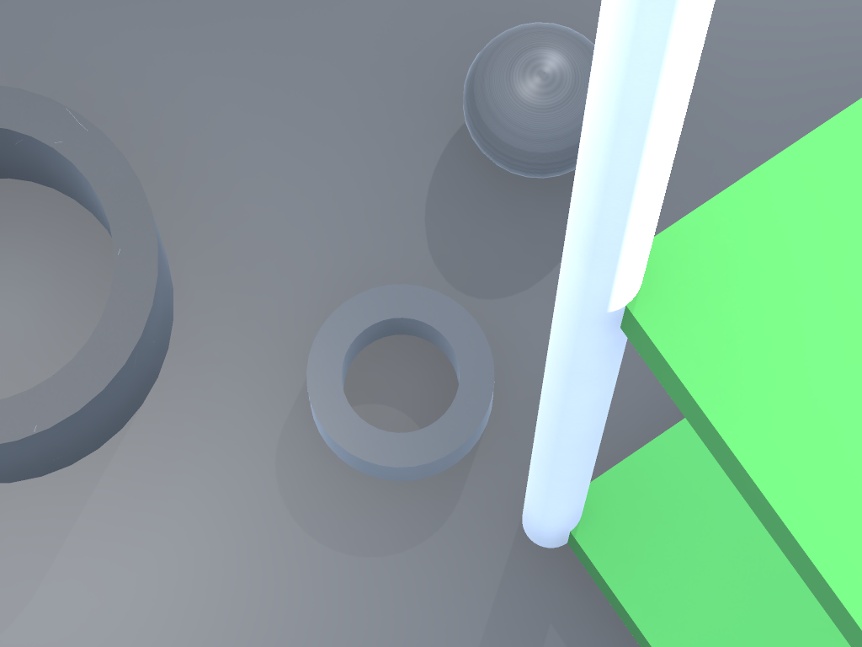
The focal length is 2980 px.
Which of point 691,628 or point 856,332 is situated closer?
point 856,332

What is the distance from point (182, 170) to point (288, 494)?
9.8 centimetres

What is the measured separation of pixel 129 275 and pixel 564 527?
132 millimetres

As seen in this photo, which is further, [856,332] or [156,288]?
[156,288]

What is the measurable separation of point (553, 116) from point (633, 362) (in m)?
0.074

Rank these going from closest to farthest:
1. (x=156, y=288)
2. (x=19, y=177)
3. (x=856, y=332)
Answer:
(x=856, y=332) < (x=156, y=288) < (x=19, y=177)

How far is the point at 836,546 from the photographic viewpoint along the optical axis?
1.814ft

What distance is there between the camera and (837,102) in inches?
33.29

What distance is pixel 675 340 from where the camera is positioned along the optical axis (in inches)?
22.15

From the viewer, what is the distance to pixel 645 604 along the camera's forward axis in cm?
79.3

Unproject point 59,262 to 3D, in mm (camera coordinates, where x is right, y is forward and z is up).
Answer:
(-104, 834, 17)

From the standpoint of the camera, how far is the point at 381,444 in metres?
0.802

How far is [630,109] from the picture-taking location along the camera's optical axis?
1.468 feet

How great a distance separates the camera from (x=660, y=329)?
1.847 ft

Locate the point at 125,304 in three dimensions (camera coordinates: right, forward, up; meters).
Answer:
(-0.080, 0.782, 0.005)

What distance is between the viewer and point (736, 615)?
792 mm

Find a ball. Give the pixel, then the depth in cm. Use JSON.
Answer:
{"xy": [529, 98], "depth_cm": 80.2}

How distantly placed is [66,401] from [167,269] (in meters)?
0.057
